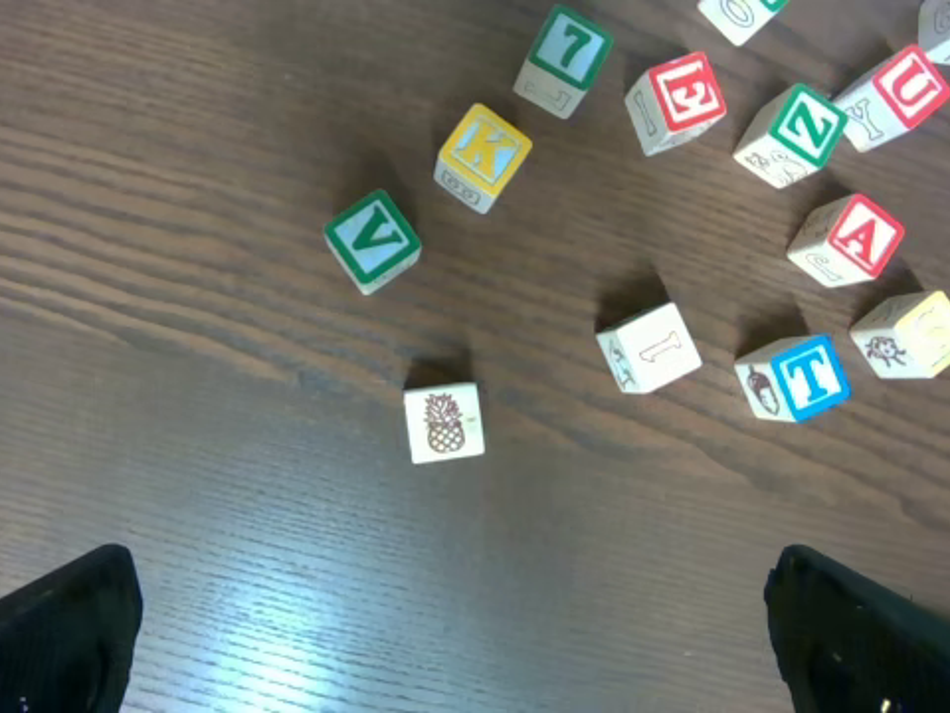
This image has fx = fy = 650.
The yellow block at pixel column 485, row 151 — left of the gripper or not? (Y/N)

N

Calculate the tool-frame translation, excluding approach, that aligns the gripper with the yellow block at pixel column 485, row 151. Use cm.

1.6 cm to the right, then 3.1 cm up

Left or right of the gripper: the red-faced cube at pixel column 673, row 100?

Right

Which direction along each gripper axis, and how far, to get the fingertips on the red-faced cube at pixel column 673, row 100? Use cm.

9.9 cm to the right, then 5.0 cm up, then 23.0 cm forward

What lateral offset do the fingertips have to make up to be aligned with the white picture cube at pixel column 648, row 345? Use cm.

8.6 cm to the right

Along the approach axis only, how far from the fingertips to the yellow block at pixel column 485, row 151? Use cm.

20.9 cm

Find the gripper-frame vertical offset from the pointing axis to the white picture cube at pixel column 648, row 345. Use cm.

4.4 cm down

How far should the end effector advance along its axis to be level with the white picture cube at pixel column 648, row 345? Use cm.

17.8 cm

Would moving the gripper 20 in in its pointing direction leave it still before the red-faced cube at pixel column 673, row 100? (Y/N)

N

